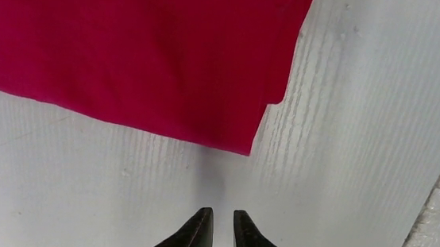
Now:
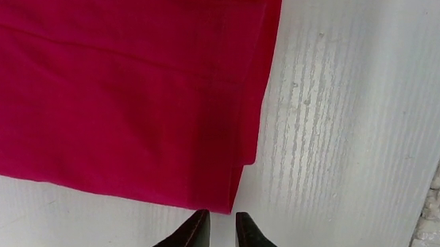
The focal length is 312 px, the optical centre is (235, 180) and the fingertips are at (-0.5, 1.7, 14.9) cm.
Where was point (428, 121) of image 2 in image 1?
out of view
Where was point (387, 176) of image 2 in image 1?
[421, 119]
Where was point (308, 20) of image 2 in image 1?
out of view
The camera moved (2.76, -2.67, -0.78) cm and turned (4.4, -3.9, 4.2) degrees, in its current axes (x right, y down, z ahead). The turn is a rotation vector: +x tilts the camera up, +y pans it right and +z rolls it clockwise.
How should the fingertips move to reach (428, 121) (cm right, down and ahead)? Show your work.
Same point in image 1: out of view, so can't triangulate
Depth by eye ≈ 16.4 cm
Right of the camera ≈ 10.3 cm
Down from the camera ≈ -3.1 cm
From the fingertips = (right, down, depth) - fingertips = (10.3, -3.1, 16.4) - (-0.5, 1.7, 14.9) = (10.8, -4.8, 1.5) cm
Would the fingertips close on that exact spot? no
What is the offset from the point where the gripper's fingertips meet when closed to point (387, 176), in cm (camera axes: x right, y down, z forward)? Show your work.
Same point in image 1: (421, 119)
Lens distortion: small
With the camera's turn undone = (421, 119) rotated by (-4.4, 3.9, -4.2) degrees = (444, 127)
Disparity in x = 444 - 387 = 57 px
Pixels from centre = 444 - 235 = 209 px
Depth = (focal length × move right - pixels from centre × move ahead) / disparity = (312 × 2.76 - 209 × (-0.78)) / 57 = (861.12 - (-163.02)) / 57 = 1024.14 / 57 = 18.0 cm
Right of the camera = (x - centre x) × depth / focal length = (387 - 235) × 18.0 / 312 = 8.8 cm
Down from the camera = (y - centre y) × depth / focal length = (176 - 180) × 18.0 / 312 = -0.2 cm
From the fingertips = (right, down, depth) - fingertips = (8.8, -0.2, 18.0) - (-0.5, 1.7, 14.9) = (9.3, -1.9, 3.1) cm
Would the fingertips close on that exact spot? no
